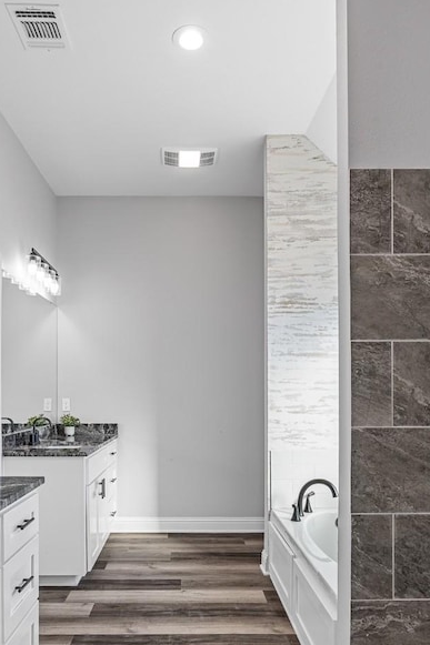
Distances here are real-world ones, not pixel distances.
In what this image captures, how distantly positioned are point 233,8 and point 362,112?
1.07 meters

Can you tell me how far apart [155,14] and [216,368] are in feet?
9.69

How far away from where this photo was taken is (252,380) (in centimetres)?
532

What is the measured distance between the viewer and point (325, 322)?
4.14 meters

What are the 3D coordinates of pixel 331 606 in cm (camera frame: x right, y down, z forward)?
(42, 102, 225)

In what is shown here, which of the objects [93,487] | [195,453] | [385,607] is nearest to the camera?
[385,607]

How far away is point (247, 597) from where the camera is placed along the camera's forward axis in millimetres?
3466

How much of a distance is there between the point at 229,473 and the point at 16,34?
349 cm

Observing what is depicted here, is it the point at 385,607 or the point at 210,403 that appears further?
the point at 210,403

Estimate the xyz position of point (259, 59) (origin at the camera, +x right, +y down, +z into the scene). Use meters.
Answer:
(0.21, -1.26, 3.31)

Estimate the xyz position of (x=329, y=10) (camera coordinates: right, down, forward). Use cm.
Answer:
(48, -130, 293)

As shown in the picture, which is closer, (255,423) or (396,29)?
(396,29)

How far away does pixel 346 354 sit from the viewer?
2.08 metres

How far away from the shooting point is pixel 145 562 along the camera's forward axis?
13.7 ft

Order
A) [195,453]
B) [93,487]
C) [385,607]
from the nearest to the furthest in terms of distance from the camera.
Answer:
[385,607], [93,487], [195,453]

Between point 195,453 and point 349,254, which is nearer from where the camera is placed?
point 349,254

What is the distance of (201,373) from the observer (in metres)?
5.32

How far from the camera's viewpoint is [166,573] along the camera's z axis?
3938 millimetres

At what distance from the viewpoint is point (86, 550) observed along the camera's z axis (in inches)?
146

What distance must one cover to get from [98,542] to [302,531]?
157cm

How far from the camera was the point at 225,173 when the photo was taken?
4.93m

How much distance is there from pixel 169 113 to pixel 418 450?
263 cm

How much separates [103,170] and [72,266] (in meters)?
0.93
